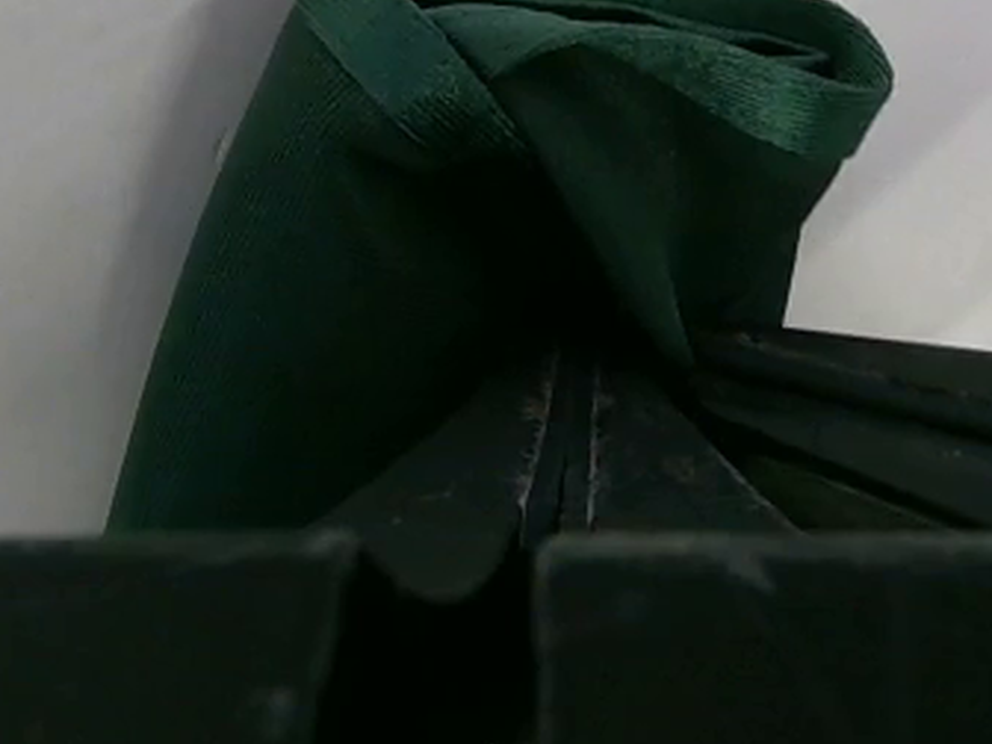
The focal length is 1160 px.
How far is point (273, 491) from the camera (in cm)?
11.9
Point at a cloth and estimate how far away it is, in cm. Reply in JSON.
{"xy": [521, 140], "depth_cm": 11.2}
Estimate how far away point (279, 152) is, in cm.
11.1
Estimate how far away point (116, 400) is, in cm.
12.3
